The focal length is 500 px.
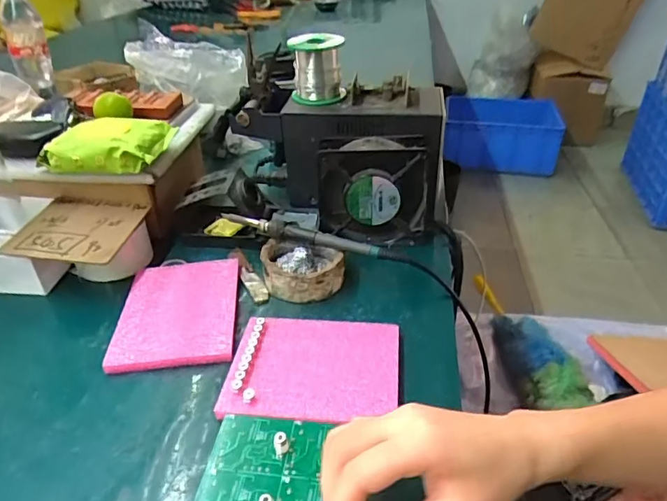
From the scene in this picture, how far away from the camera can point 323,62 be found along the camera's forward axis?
56.2cm

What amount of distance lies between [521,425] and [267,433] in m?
0.177

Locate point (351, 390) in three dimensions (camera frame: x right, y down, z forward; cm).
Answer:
(1.4, 11.1, 39.4)

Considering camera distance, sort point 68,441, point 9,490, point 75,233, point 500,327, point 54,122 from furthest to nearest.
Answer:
point 500,327, point 54,122, point 75,233, point 68,441, point 9,490

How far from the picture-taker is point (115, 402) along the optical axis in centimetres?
40.6

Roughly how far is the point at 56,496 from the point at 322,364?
208 millimetres

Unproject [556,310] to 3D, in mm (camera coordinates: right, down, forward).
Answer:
(776, 208, 1731)

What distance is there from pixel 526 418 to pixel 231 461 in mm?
197

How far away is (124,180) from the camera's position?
0.549m

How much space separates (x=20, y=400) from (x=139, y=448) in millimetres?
124

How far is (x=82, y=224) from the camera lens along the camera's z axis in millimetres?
542

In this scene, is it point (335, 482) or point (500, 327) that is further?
point (500, 327)

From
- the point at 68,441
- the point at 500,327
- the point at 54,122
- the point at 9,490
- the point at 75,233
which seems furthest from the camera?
the point at 500,327

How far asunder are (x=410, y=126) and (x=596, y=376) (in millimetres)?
628

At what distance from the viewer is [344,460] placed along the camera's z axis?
270 millimetres

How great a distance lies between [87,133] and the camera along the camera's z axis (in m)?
0.554

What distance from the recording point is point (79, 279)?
558 mm

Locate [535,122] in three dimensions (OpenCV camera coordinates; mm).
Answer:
(1036, -657, 2552)

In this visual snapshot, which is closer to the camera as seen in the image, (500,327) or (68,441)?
(68,441)

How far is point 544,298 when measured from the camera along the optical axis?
1.725 meters

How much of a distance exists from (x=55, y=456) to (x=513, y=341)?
752mm

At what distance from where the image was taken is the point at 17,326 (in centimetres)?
49.0

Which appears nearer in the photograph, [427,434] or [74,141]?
[427,434]
